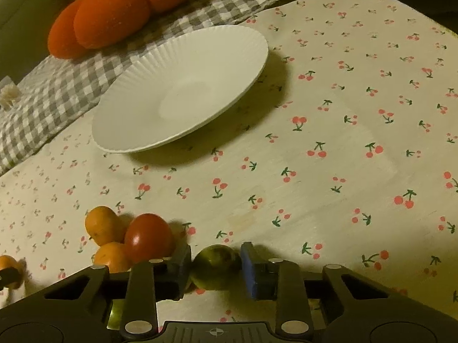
If the green fruit at <216, 266> drifted to the left in the image and the yellow fruit at <102, 224> didn't move, would the two get closer horizontally?
yes
If you resized a life-size image of the orange pumpkin cushion at <114, 10> to match the actual dimensions of the green fruit at <216, 266>, would you be shrinking it?
yes
Someone faces the lens and wants the green fruit at <216, 266>. Starting from the yellow fruit at <102, 224>, which way should they reach, their left or right?
left
